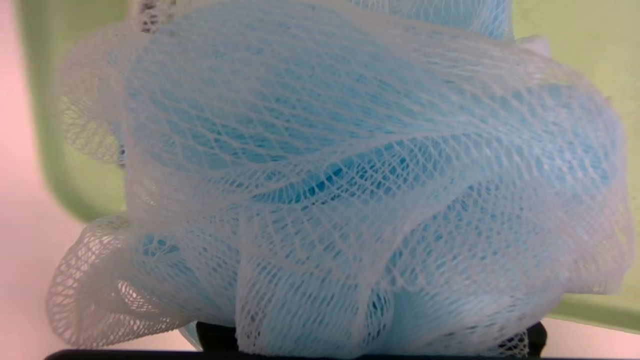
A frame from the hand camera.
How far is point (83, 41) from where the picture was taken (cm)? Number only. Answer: 15.0
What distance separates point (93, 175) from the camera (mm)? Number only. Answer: 180
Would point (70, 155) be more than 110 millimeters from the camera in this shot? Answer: Yes.
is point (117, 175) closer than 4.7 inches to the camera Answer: No.
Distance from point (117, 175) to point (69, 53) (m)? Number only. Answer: 0.063
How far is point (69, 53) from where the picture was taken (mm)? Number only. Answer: 153
